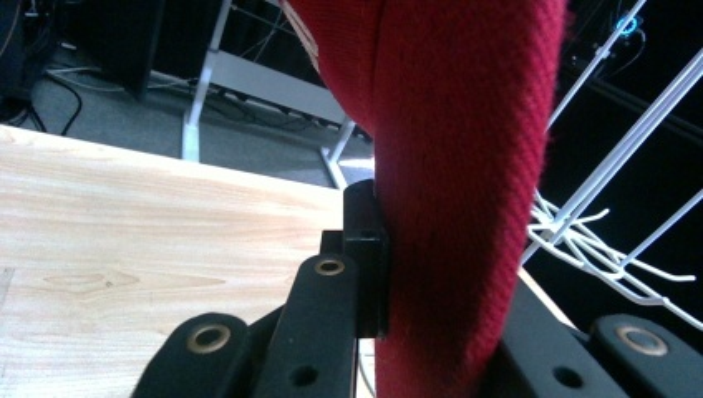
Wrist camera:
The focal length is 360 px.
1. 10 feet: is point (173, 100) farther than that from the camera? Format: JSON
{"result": false}
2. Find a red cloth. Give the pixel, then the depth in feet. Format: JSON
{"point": [456, 191], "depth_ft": 0.2}
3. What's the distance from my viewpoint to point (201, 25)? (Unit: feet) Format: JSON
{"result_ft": 5.7}
